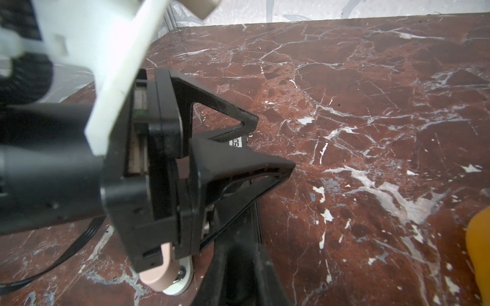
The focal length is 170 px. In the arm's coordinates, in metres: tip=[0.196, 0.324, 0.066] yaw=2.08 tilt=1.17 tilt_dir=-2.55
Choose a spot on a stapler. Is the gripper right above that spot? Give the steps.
Stapler: pixel (159, 275)
Spot straight below the gripper: (236, 252)
Error right in the image ≈ -0.057 m
Error up in the image ≈ -0.006 m
Image right, in the arm's axes = (cos(yaw), sin(yaw)) = (cos(2.08), sin(2.08)) = (-0.487, 0.873)
Image up, in the arm's axes = (-sin(yaw), cos(yaw)) = (-0.873, -0.487)
Move = error right × image right + error up × image up = -0.057 × (-0.487, 0.873) + (-0.006) × (-0.873, -0.487) = (0.033, -0.047) m
Target = tip + move = (0.196, 0.324) + (0.033, -0.047) = (0.229, 0.277) m
Length of the move = √(0.033² + (-0.047)²) = 0.057 m
Lined up (within 0.02 m)? 0.057 ≥ 0.02, so no
